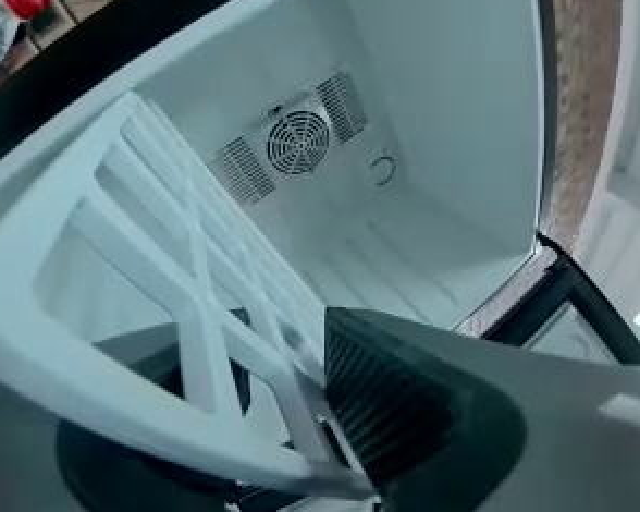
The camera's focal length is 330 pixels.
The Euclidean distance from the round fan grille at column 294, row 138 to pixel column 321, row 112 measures 4.5 cm.
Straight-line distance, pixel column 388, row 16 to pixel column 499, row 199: 22.9 cm.
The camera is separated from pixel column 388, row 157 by 45.1 cm.
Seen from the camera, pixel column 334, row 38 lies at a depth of 30.5 cm.
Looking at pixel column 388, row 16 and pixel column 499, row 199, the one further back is pixel column 499, row 199.
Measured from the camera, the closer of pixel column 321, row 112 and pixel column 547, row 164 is pixel column 547, row 164.
